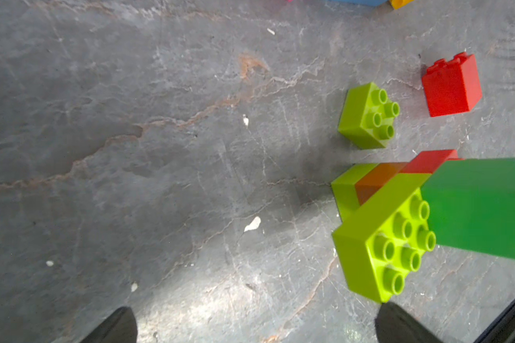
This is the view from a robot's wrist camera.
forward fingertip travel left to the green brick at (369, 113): 4.2 in
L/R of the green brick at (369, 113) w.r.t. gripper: Right
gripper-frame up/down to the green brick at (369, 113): Up 1.6 in
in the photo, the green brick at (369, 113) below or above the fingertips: Above
